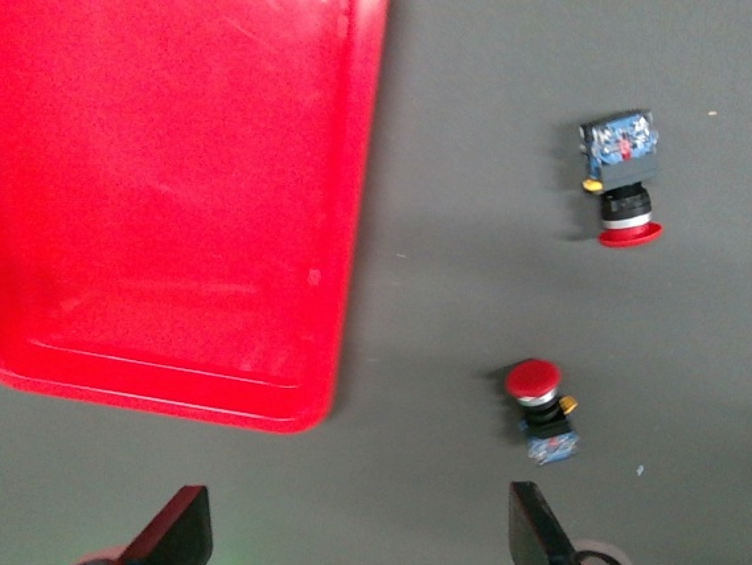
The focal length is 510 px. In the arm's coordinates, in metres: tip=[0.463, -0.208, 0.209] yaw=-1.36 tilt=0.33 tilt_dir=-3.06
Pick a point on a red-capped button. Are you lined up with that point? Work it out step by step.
Red-capped button: pixel (535, 377)
Where the gripper would land: (391, 287)
Gap right in the image ≈ 0.105 m
Gap up in the image ≈ -0.063 m
Image right, in the arm's axes = (cos(yaw), sin(yaw)) = (cos(-1.36), sin(-1.36)) = (0.209, -0.978)
Image up, in the arm's axes = (-sin(yaw), cos(yaw)) = (0.978, 0.209)
Move = gap right * image right + gap up * image up = 0.105 * (0.209, -0.978) + (-0.063) * (0.978, 0.209) = (-0.040, -0.116) m
Target = tip + move = (0.463, -0.208) + (-0.040, -0.116) = (0.423, -0.324) m
Length of the move = sqrt((-0.040)^2 + (-0.116)^2) = 0.123 m
Lined up (within 0.02 m)? 0.123 >= 0.02, so no
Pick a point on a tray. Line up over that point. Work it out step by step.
Tray: pixel (168, 152)
Where the gripper would land: (391, 287)
Gap right in the image ≈ -0.143 m
Gap up in the image ≈ 0.094 m
Image right, in the arm's axes = (cos(yaw), sin(yaw)) = (cos(-1.36), sin(-1.36)) = (0.209, -0.978)
Image up, in the arm's axes = (-sin(yaw), cos(yaw)) = (0.978, 0.209)
Move = gap right * image right + gap up * image up = -0.143 * (0.209, -0.978) + 0.094 * (0.978, 0.209) = (0.062, 0.159) m
Target = tip + move = (0.463, -0.208) + (0.062, 0.159) = (0.525, -0.049) m
Length of the move = sqrt(0.062^2 + 0.159^2) = 0.171 m
Lined up before the move (within 0.02 m)? 0.171 >= 0.02, so no
